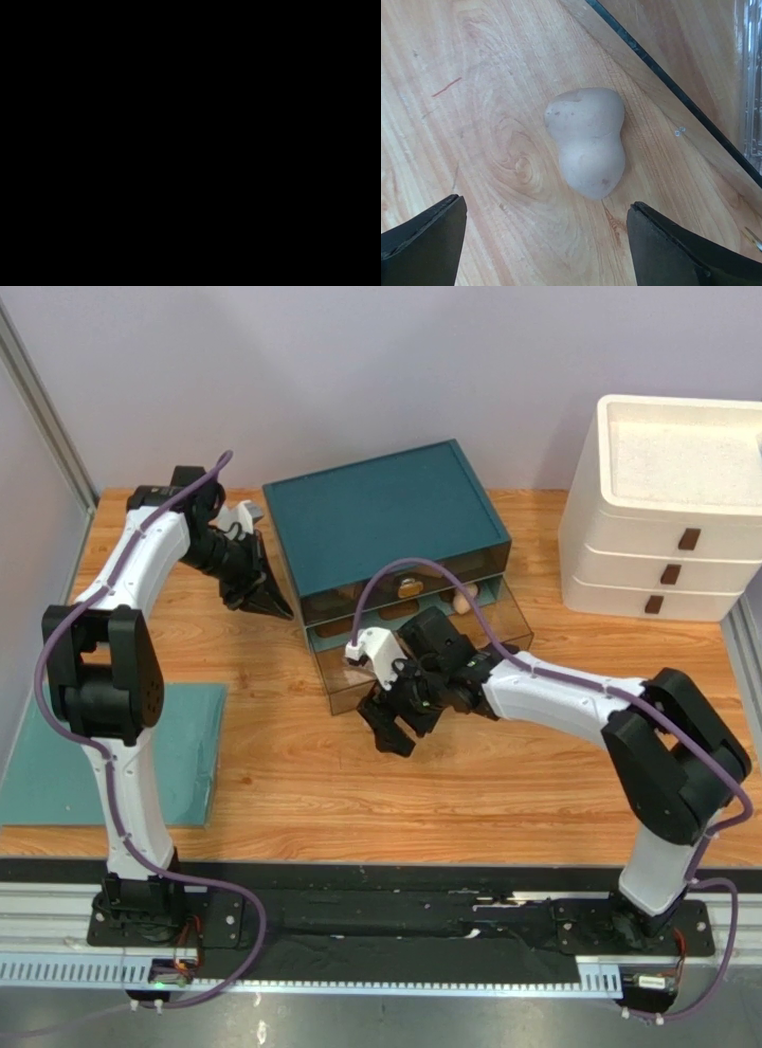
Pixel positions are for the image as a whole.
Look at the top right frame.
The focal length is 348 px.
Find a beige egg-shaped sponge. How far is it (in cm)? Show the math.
Location: (587, 142)
Opposite edges: (584, 88), (585, 196)
Size in pixels = √((585 − 584)² + (196 − 88)²) = 108 px
True size ≈ 5.6 cm
Distance from the camera = focal length × true size ÷ size in pixels = 348 × 5.6 ÷ 108 = 18.0 cm
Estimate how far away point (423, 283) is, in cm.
10.2
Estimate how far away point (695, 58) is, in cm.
17.5
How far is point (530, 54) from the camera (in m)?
0.186
